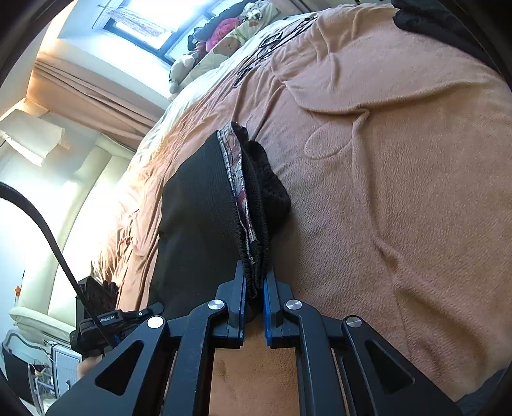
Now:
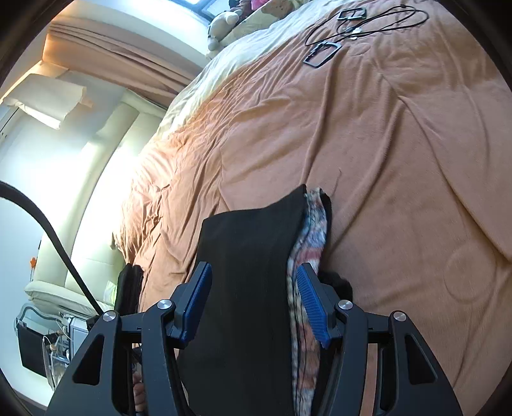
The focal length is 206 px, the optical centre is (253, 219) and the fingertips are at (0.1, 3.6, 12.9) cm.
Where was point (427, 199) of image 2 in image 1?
[289, 124]
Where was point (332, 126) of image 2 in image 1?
[240, 120]
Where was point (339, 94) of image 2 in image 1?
[246, 99]
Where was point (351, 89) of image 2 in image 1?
[254, 92]
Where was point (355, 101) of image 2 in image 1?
[255, 98]
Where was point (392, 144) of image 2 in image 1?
[271, 108]
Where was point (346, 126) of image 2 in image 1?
[248, 116]
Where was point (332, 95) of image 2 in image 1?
[242, 101]
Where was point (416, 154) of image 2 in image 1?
[284, 107]
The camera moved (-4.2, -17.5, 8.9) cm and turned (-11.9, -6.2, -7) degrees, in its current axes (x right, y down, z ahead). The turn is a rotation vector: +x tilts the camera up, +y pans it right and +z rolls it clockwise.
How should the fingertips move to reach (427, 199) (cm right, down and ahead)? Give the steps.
In image 1: (289, 124)
Lens distortion: too large to triangulate
Depth ~ 11.9 cm
Right of the camera ~ 13.9 cm
Down from the camera ~ -1.6 cm
From the fingertips = (right, down, depth) - fingertips = (13.9, -1.6, 11.9) - (0.1, 3.6, 12.9) = (13.8, -5.2, -1.0) cm
Between the fingers? no
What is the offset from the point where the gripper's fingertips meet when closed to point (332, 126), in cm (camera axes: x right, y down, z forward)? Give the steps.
In image 1: (240, 120)
Lens distortion: too large to triangulate
Depth ~ 23.0 cm
Right of the camera ~ 10.1 cm
Down from the camera ~ -11.9 cm
From the fingertips = (right, down, depth) - fingertips = (10.1, -11.9, 23.0) - (0.1, 3.6, 12.9) = (10.0, -15.5, 10.1) cm
Between the fingers? no
